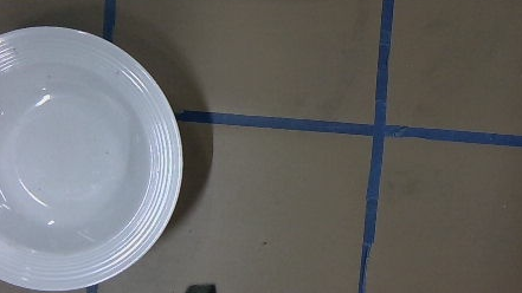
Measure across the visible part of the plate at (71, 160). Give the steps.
Actual size ≈ 22.0 cm
Edges: (71, 30), (71, 288)
Size in the image = 288 - 30 = 258 px
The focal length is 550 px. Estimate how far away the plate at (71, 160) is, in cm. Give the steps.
Depth = focal length · actual size / size in the image = 550 · 22.0 / 258 = 46.9 cm
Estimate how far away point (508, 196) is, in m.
0.494
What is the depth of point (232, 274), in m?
0.498
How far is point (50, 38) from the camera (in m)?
0.453
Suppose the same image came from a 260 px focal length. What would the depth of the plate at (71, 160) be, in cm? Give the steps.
Depth = focal length · actual size / size in the image = 260 · 22.0 / 258 = 22.2 cm
